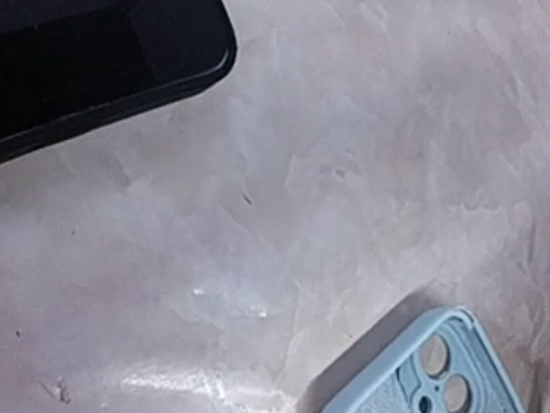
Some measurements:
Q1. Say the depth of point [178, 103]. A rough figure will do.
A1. Approximately 17 centimetres.

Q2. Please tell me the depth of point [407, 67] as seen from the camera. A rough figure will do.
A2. Approximately 23 centimetres.

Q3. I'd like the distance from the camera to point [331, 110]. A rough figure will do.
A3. Approximately 21 centimetres.

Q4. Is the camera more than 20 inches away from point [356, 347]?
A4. Nope.

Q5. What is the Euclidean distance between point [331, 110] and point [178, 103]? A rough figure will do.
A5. Approximately 6 centimetres.

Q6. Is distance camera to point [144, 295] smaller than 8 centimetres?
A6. Nope.

